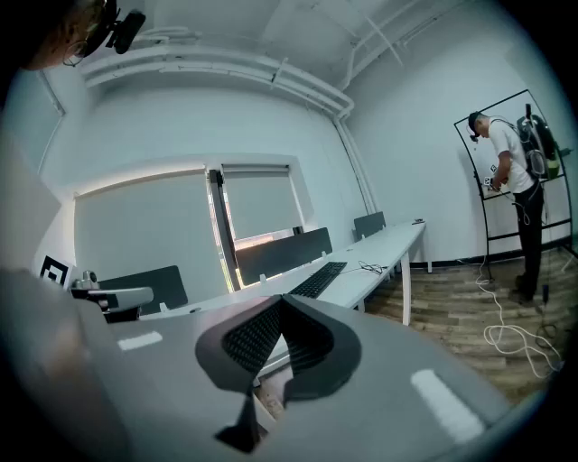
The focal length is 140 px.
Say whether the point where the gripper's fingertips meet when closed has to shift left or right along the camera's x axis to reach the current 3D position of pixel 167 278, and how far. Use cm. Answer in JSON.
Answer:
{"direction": "left", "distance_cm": 65.5}

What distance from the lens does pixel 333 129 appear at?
1.810 meters

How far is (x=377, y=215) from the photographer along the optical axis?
1639 millimetres

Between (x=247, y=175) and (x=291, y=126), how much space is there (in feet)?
2.601

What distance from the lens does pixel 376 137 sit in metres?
1.625

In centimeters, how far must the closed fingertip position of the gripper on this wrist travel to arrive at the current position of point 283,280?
74.7

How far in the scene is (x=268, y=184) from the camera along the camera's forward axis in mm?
1268

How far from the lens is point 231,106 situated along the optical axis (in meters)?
1.005

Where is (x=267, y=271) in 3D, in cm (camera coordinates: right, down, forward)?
(-13.2, 28.1, 85.5)

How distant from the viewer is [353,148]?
73.17 inches

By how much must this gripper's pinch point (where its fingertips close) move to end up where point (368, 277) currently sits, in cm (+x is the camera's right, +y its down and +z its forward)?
(35.2, 16.2, 41.5)

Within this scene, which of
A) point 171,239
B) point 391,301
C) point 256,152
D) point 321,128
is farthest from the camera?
point 321,128

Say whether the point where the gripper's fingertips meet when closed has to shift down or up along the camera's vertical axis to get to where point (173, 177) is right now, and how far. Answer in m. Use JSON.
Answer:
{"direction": "up", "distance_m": 0.433}

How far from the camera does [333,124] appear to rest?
1856mm

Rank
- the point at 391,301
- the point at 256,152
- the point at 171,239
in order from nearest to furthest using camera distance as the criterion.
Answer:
the point at 171,239 < the point at 256,152 < the point at 391,301

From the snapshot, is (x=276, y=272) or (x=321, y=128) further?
(x=321, y=128)

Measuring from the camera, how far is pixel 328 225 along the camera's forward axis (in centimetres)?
129.0

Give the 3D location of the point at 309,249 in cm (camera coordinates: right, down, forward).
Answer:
(16.2, 16.7, 103.3)

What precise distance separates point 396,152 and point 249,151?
1.936m

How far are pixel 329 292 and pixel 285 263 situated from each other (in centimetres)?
45.9

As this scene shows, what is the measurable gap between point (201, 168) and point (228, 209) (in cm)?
40.3

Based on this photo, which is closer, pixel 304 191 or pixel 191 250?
pixel 191 250

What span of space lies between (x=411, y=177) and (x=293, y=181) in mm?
1608

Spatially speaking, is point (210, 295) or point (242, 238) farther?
point (242, 238)

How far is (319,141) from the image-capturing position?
1.534m

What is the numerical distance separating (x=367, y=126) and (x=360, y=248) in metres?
1.980

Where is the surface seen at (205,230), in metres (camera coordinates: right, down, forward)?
(-0.586, 0.019, 0.881)
